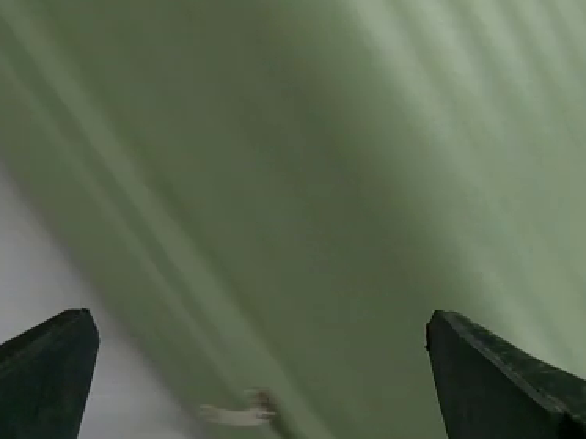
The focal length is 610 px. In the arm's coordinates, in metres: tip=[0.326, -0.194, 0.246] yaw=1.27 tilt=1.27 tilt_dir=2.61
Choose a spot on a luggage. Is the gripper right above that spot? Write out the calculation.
Luggage: pixel (376, 106)
Spot straight below the gripper: (265, 318)
Error right in the picture ≈ 0.037 m
Error up in the picture ≈ 0.070 m
Picture right, in the arm's axes = (cos(yaw), sin(yaw)) = (cos(1.27), sin(1.27)) = (0.296, 0.955)
Picture up, in the arm's axes = (-sin(yaw), cos(yaw)) = (-0.955, 0.296)
Move = error right × picture right + error up × picture up = 0.037 × (0.296, 0.955) + 0.070 × (-0.955, 0.296) = (-0.056, 0.056) m
Goal = tip + move = (0.326, -0.194) + (-0.056, 0.056) = (0.270, -0.138) m
Distance to move = √((-0.056)² + 0.056²) = 0.079 m
Lined up (within 0.02 m)? 0.079 ≥ 0.02, so no
